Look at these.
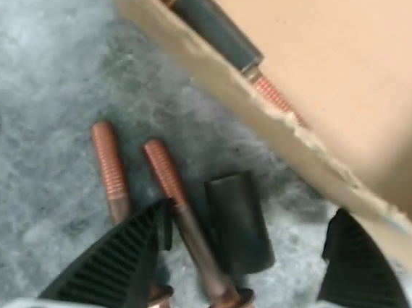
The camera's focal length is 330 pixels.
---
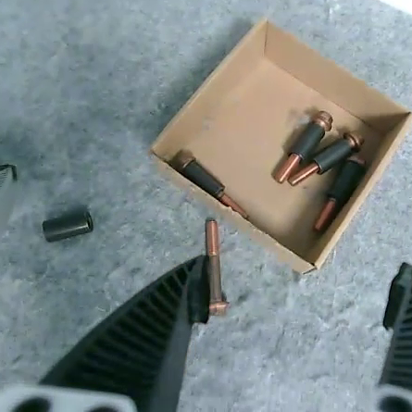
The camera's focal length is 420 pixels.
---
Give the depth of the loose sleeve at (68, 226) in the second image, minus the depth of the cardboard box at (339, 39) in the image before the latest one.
7.8 inches
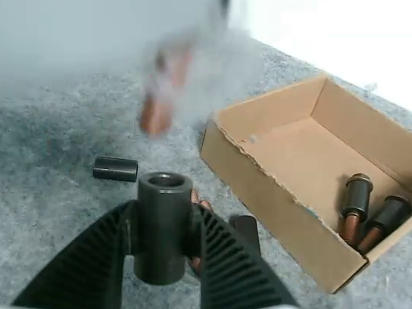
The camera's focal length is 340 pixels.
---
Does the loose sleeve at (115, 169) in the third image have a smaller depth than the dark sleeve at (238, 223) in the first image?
no
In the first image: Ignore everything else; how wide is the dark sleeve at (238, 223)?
roughly 0.8 inches
